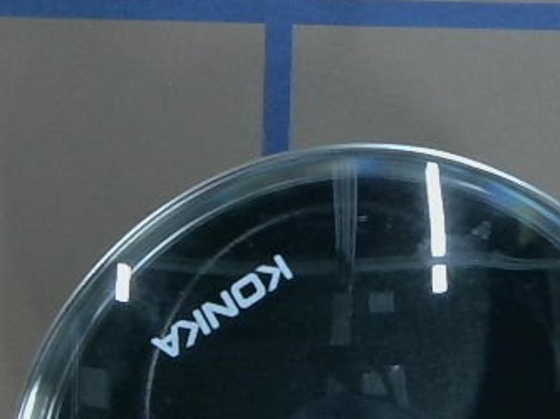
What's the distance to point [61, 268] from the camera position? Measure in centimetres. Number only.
29.0
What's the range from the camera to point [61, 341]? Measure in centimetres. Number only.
22.0
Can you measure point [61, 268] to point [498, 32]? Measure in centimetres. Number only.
18.1
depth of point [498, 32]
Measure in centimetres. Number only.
27.8
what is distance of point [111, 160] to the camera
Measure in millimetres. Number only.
288
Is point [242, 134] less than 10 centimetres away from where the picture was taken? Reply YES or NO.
NO.
